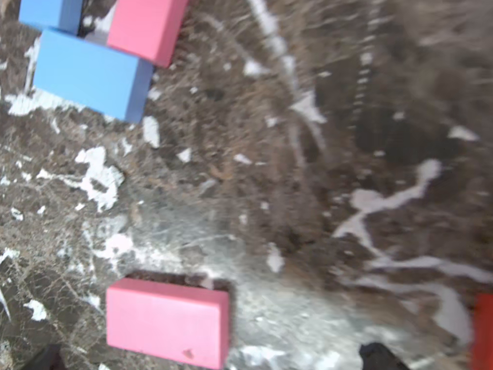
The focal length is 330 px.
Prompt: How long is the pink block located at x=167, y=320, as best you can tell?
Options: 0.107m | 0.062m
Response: 0.062m

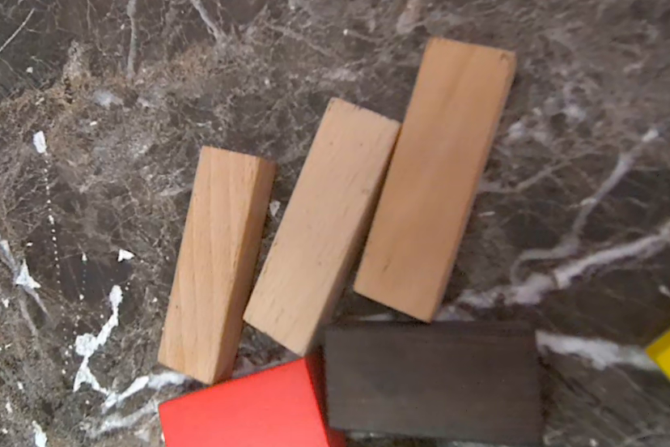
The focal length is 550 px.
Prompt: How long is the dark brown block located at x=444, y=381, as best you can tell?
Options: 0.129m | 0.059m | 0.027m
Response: 0.059m

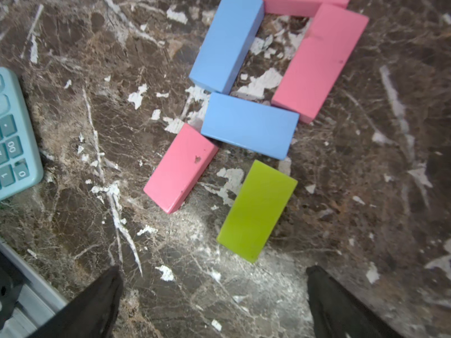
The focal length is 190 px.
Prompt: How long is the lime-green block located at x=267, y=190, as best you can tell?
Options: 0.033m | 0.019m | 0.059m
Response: 0.059m

